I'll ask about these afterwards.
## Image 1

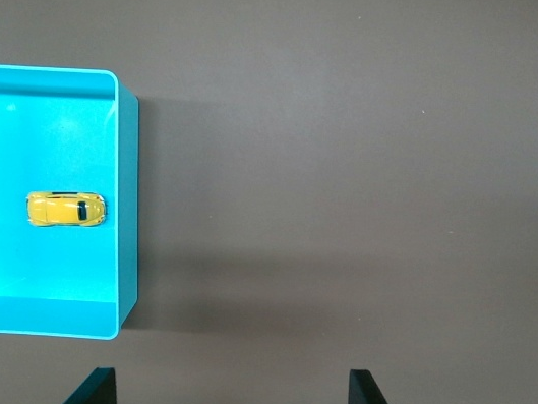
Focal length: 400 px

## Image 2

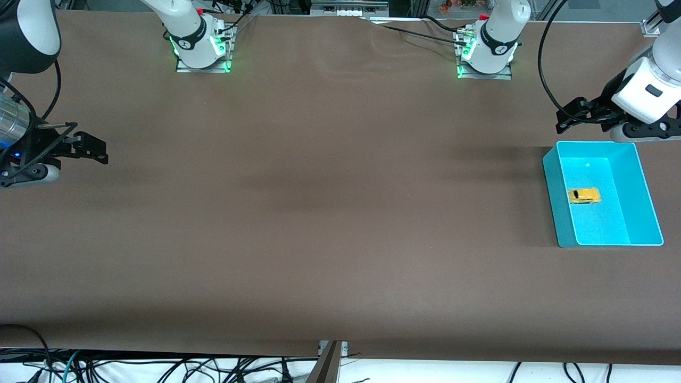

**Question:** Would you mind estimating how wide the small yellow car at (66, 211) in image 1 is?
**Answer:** 4.3 centimeters.

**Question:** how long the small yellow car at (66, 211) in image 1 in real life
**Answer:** 10.4 centimeters.

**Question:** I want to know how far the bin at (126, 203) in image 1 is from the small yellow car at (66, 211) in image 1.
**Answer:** 9.6 centimeters.

